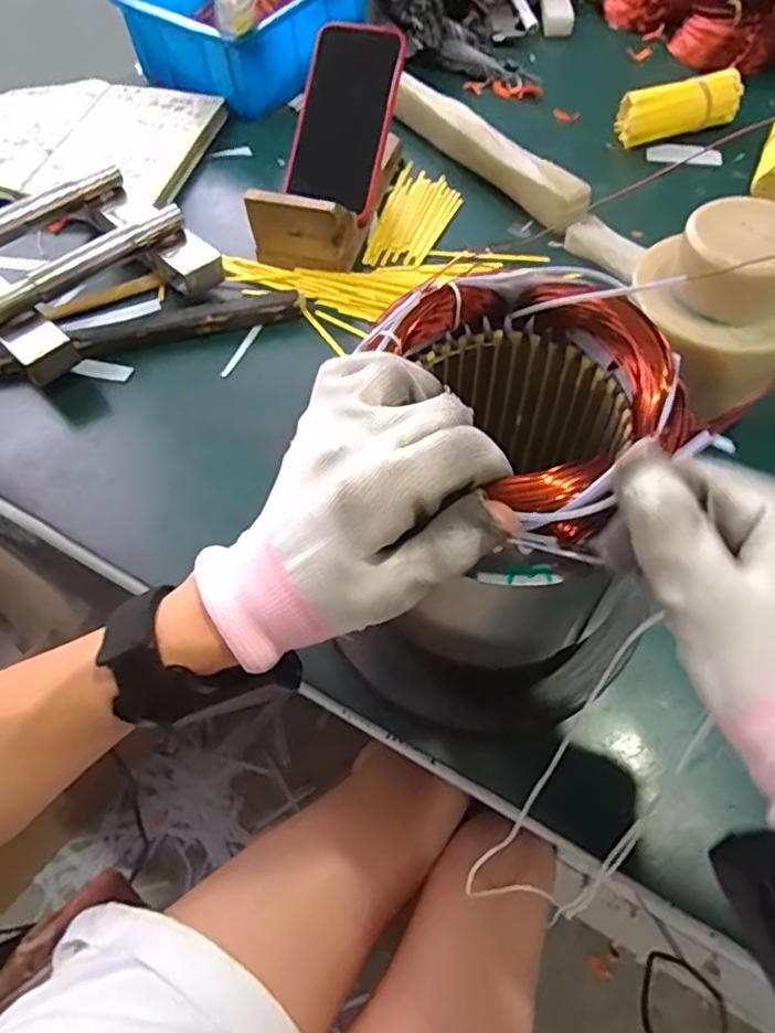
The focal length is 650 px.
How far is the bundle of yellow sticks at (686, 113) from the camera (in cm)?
64.5
